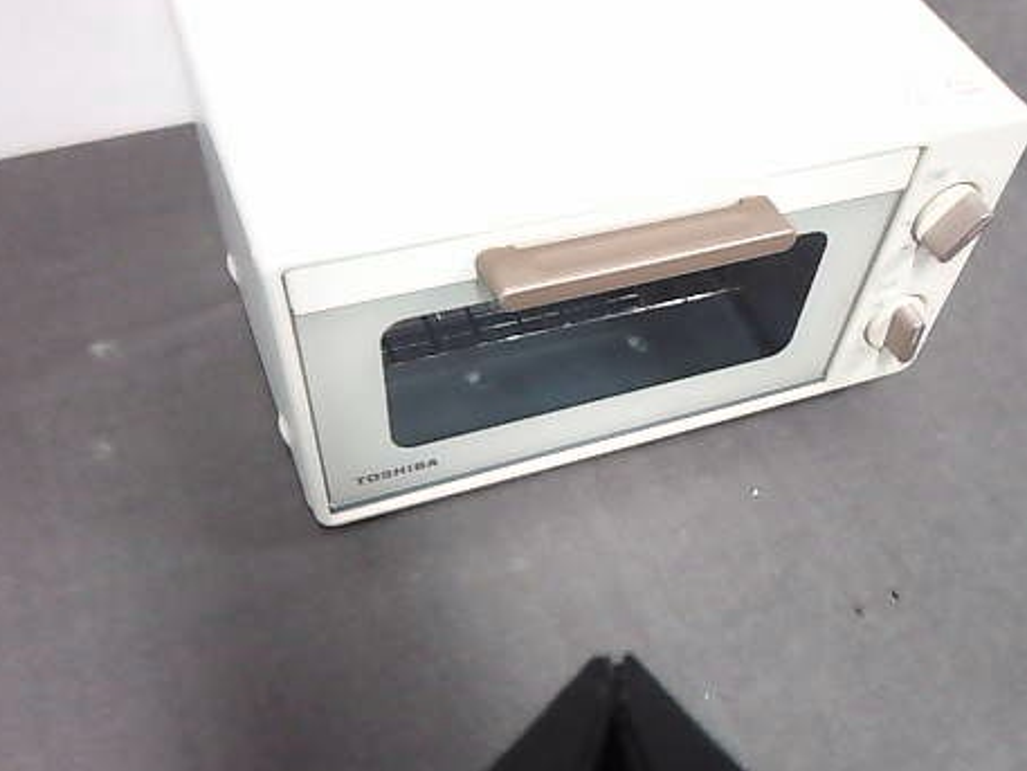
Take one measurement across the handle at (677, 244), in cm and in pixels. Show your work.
True size ≈ 13.4 cm
Edges: (484, 283), (788, 223)
Size in pixels = √((788 - 484)² + (283 - 223)²) = 310 px
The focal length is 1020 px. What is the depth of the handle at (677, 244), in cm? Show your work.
Depth = focal length × true size / size in pixels = 1020 × 13.4 / 310 = 44.1 cm
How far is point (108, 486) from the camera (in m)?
0.546
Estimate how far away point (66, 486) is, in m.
0.544
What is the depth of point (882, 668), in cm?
53.1
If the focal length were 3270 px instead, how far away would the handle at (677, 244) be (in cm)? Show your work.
Depth = focal length × true size / size in pixels = 3270 × 13.4 / 310 = 141.3 cm
